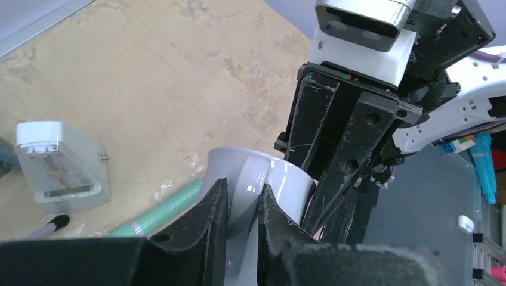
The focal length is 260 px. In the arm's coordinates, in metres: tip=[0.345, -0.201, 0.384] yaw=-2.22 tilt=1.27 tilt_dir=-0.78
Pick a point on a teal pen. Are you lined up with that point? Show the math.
Teal pen: pixel (139, 227)
Spot straight below the gripper: (243, 187)
Offset right in the image ≈ -0.058 m
Offset up in the image ≈ 0.002 m
Image right, in the arm's axes = (cos(yaw), sin(yaw)) = (cos(-2.22), sin(-2.22)) = (-0.605, -0.797)
Image up, in the arm's axes = (-sin(yaw), cos(yaw)) = (0.797, -0.605)
Move = offset right * image right + offset up * image up = -0.058 * (-0.605, -0.797) + 0.002 * (0.797, -0.605) = (0.037, 0.045) m
Goal = tip + move = (0.345, -0.201) + (0.037, 0.045) = (0.382, -0.156) m
Length of the move = sqrt(0.037^2 + 0.045^2) = 0.058 m
Lined up (within 0.02 m)? 0.058 >= 0.02, so no
